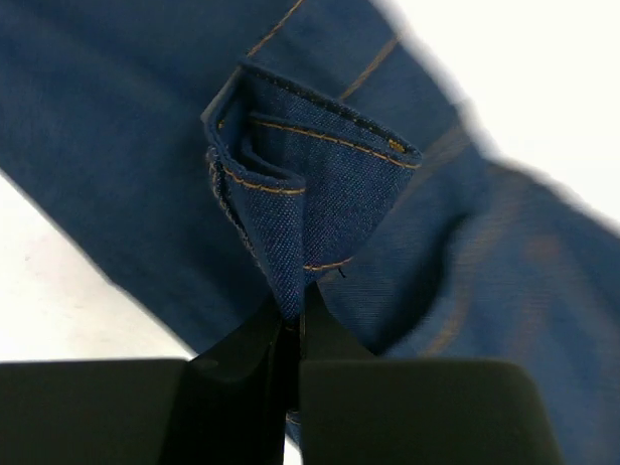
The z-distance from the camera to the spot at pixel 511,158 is 240 mm.
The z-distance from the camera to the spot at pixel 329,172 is 132 mm.
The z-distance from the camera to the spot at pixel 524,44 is 240 mm.
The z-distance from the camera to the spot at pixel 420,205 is 224 mm.
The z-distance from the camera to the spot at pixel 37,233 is 204 mm.
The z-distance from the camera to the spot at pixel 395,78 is 223 mm.
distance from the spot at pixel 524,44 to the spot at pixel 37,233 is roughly 298 mm
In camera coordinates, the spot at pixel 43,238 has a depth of 205 mm.
